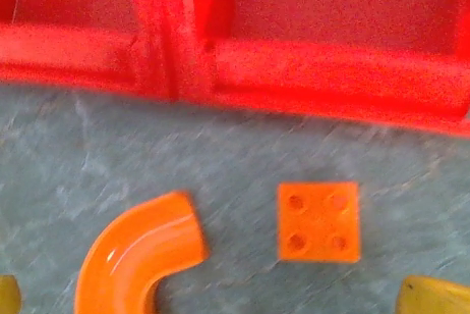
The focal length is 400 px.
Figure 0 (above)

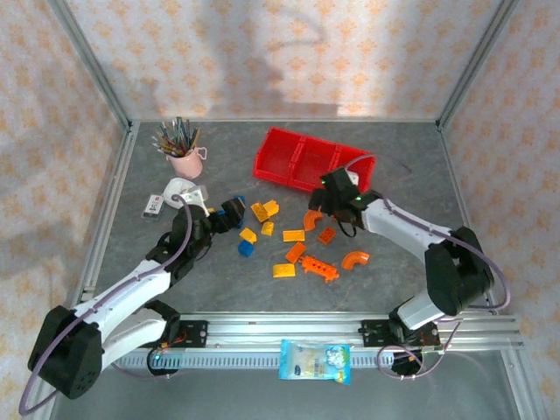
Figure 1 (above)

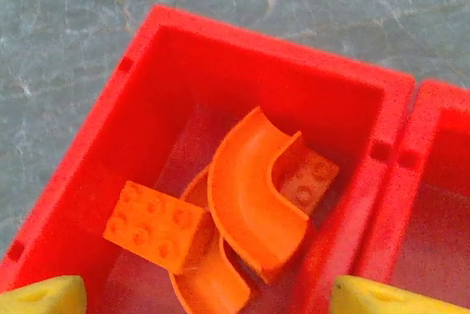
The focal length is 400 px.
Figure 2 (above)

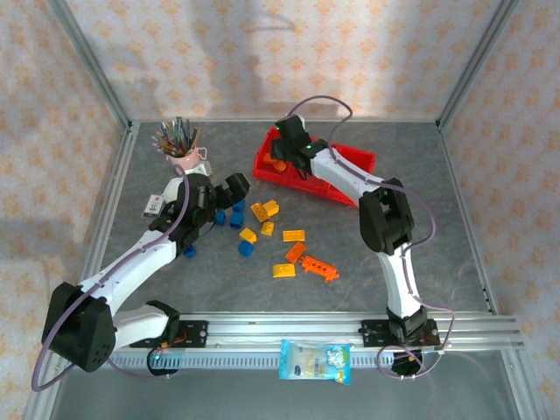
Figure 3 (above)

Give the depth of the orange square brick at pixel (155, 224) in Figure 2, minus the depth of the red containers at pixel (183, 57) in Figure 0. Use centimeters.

4.6 cm

